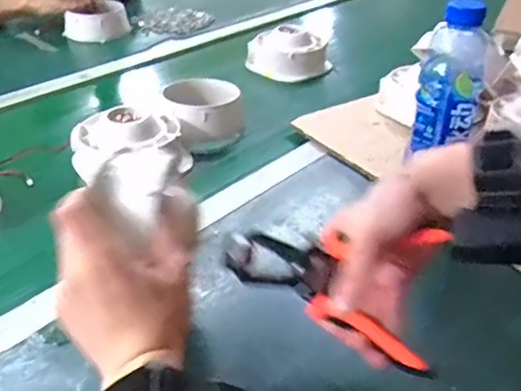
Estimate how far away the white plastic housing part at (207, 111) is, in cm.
79.5
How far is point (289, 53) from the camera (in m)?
0.958
